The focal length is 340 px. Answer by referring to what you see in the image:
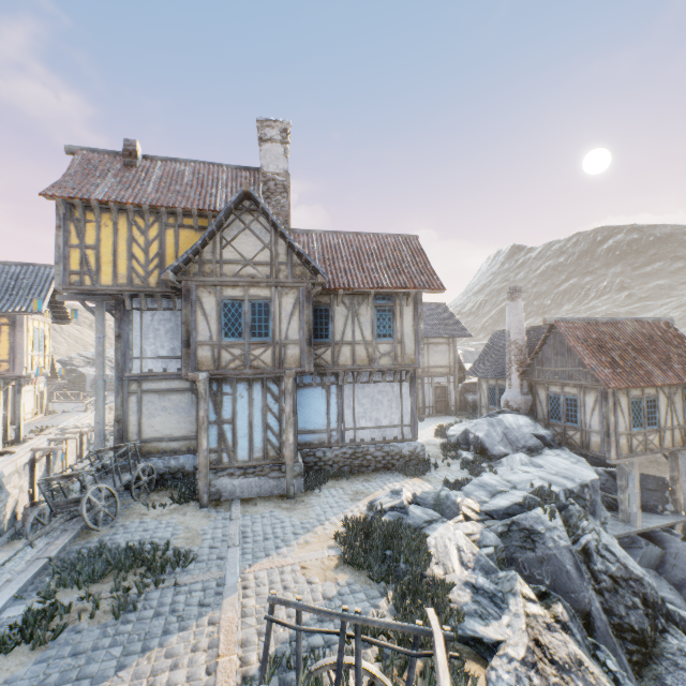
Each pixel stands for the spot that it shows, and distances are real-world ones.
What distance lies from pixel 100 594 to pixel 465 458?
12410mm

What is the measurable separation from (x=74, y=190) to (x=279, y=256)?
23.9 ft

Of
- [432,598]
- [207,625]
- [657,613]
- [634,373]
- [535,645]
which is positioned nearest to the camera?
[535,645]

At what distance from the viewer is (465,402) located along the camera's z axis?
87.0ft

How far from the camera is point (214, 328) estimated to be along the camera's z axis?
11008 mm

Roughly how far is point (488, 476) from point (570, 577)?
418 cm

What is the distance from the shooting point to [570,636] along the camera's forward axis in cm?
550

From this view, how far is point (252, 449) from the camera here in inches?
442

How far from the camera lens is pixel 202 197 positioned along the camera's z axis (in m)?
12.9

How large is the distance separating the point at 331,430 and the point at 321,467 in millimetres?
1432

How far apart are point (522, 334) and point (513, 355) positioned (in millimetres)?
1182

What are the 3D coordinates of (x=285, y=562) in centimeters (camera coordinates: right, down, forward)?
(-126, 481, 753)

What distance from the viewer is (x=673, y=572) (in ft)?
46.8

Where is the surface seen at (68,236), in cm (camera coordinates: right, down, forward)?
(-925, -359, 1154)

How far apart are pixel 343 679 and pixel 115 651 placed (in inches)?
142

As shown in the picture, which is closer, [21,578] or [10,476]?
[21,578]

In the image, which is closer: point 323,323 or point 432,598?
point 432,598

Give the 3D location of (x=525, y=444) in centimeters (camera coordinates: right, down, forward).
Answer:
(785, 435, 1473)

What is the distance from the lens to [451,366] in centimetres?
2589

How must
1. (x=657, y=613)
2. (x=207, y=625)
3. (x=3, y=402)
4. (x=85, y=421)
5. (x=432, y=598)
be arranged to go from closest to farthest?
(x=207, y=625), (x=432, y=598), (x=657, y=613), (x=3, y=402), (x=85, y=421)

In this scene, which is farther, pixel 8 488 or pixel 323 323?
pixel 8 488

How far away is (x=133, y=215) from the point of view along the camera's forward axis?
12.1 metres

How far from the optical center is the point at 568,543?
324 inches
